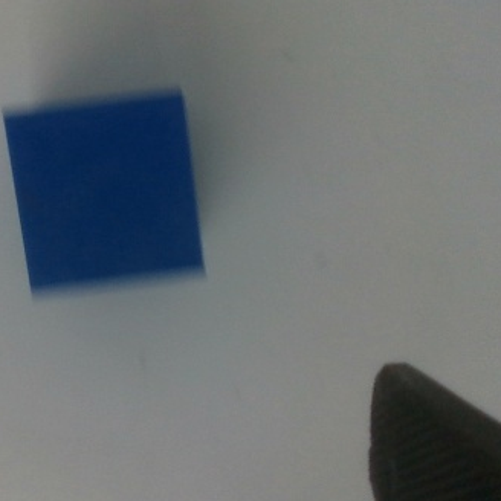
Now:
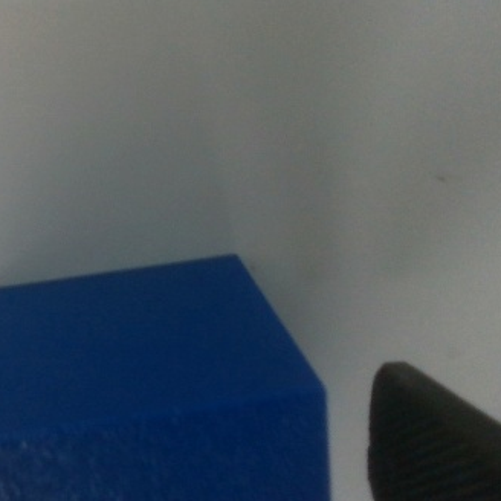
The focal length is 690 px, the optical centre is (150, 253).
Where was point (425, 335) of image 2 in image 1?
[276, 162]
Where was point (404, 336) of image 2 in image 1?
[263, 163]
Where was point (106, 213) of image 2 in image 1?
[87, 84]
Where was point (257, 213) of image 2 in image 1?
[170, 85]
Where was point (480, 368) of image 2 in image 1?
[313, 185]
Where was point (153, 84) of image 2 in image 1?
[111, 14]
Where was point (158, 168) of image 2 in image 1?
[115, 59]
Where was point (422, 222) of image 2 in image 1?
[266, 92]
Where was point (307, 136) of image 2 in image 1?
[196, 42]
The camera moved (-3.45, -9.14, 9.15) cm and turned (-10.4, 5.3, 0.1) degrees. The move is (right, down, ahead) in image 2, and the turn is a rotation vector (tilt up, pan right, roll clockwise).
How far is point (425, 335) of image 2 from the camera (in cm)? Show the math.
In image 1: (276, 162)
Lens distortion: small
With the camera's turn undone = (276, 162) rotated by (10.4, -5.3, -0.1) degrees = (214, 32)
Parallax in y = 32 − 335 = -303 px
Pixels from centre = 32 − 253 = -221 px
Depth = (focal length × move down − pixels from centre × move ahead) / parallax = (690 × (-9.14) − (-221) × 9.15) / (-303) = (-6306.6 − (-2022.15)) / (-303) = -4284.45 / (-303) = 14.1 cm
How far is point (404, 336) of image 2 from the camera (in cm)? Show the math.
In image 1: (263, 163)
Lens distortion: small
With the camera's turn undone = (263, 163) rotated by (10.4, -5.3, -0.1) degrees = (201, 33)
Parallax in y = 33 − 336 = -303 px
Pixels from centre = 33 − 253 = -220 px
Depth = (focal length × move down − pixels from centre × move ahead) / parallax = (690 × (-9.14) − (-220) × 9.15) / (-303) = (-6306.6 − (-2013)) / (-303) = -4293.6 / (-303) = 14.2 cm
